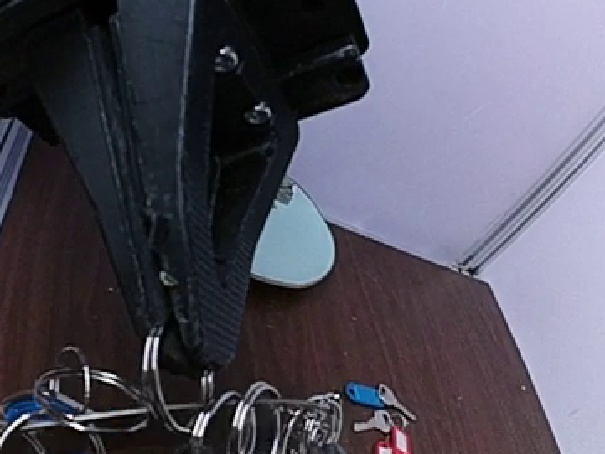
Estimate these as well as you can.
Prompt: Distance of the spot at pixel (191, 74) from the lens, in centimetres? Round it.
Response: 10 cm

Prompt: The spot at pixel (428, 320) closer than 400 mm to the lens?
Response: no

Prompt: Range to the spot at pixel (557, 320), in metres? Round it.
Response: 0.77 m

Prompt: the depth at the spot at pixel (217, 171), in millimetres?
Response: 141 mm

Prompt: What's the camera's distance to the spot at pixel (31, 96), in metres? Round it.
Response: 0.14 m

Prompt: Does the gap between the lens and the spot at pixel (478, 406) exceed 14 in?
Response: yes

